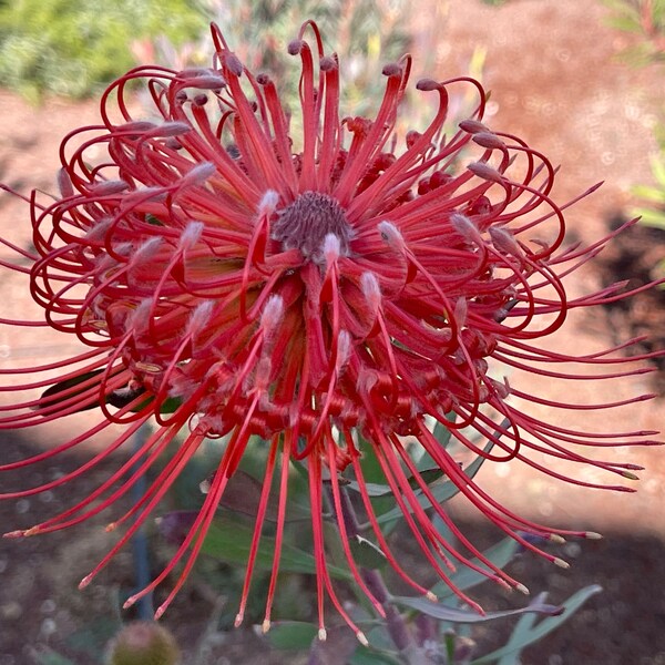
> In the real world, how wide is the flower center disc, in centimeters? Leave out the unit.
1.4
> Estimate the camera's range to the green leaf at (x=469, y=614). (in centimeters) Leave out the unit.
24.7
